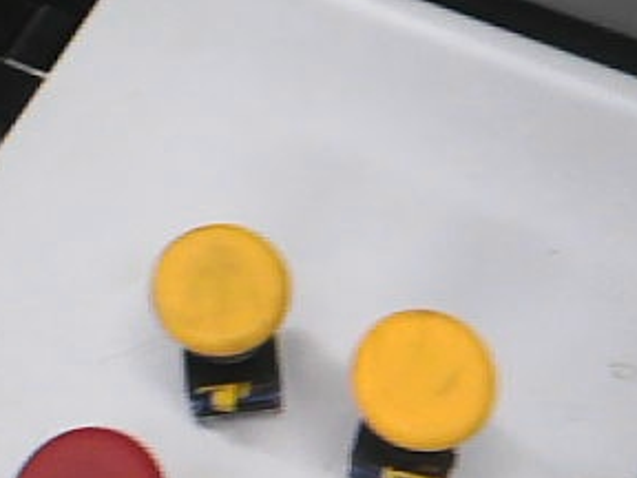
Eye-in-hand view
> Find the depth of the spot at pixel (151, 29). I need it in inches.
16.5 in
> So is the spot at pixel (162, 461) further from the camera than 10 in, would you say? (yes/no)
yes
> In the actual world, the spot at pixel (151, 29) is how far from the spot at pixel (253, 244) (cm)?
15.4 cm
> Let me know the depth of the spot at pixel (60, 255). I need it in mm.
375 mm
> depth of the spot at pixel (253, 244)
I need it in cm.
29.7 cm
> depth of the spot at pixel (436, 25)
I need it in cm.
42.1 cm
